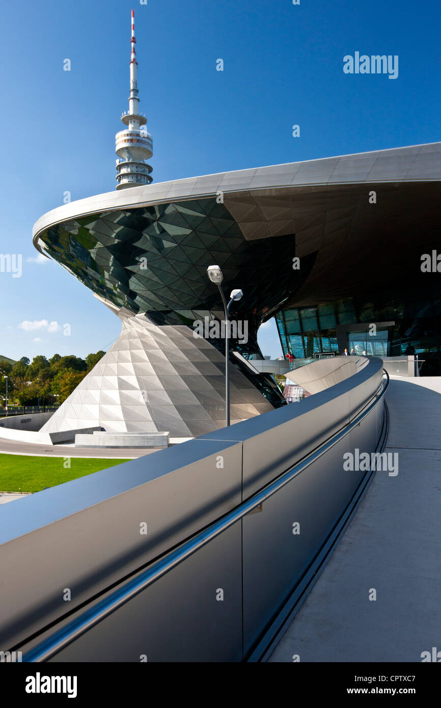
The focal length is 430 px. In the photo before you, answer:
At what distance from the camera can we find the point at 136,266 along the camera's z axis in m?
27.0

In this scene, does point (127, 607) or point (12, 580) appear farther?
point (127, 607)

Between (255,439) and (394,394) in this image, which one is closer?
(255,439)

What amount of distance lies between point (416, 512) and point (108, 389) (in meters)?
25.9

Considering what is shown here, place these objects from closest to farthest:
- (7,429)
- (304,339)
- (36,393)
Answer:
1. (7,429)
2. (304,339)
3. (36,393)

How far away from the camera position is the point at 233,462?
2008 millimetres

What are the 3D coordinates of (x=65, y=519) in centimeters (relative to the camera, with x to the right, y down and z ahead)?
(-43, 46, 120)

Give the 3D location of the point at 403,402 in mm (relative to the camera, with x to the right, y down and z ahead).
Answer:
(4728, 1260, 11141)

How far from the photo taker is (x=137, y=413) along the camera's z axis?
1051 inches

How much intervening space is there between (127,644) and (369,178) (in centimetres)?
1899

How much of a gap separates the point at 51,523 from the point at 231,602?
112 cm

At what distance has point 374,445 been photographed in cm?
602

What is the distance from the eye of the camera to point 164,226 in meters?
23.4

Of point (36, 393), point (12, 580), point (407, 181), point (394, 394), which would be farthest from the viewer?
point (36, 393)

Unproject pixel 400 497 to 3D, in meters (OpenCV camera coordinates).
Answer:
(1.75, 1.40, 4.20)

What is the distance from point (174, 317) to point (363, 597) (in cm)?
2820

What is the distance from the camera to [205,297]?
28.9 m

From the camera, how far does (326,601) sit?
8.27ft

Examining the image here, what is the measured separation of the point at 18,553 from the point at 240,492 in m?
1.16

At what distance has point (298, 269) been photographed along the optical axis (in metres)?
29.2

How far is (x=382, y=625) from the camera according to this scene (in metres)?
2.27

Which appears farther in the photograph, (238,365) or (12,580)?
(238,365)

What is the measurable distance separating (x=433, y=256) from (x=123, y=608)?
34.6 meters
